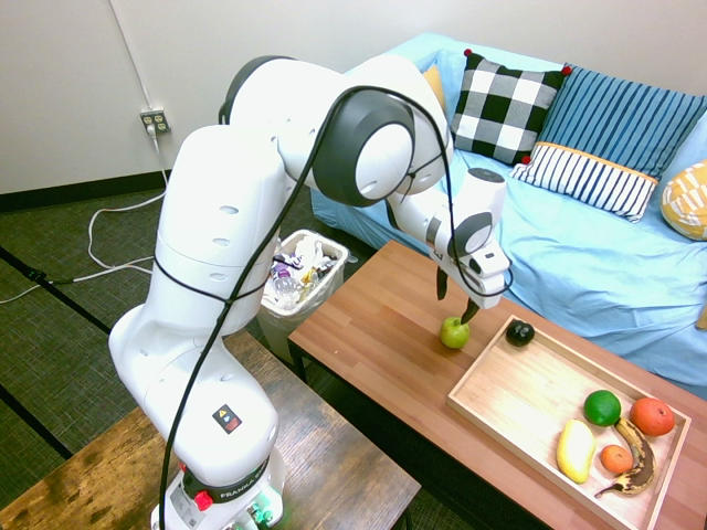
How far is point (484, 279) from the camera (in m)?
0.832
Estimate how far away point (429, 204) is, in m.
0.760
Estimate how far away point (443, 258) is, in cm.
95.0
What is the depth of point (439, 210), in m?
0.749
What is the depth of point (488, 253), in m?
0.837
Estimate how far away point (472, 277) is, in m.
0.881
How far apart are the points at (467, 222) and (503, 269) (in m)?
0.162
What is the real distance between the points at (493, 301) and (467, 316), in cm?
10.3
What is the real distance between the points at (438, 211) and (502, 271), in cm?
19.0
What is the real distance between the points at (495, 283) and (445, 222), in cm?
18.8
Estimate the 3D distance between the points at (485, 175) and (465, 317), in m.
0.330
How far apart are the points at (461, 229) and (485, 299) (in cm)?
19.9
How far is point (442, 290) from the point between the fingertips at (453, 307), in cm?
4.5
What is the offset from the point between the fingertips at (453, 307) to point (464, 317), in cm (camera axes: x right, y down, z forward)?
1.3, 1.7, -4.9
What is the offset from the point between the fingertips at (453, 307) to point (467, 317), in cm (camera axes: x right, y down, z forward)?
2.1, 1.7, -4.7
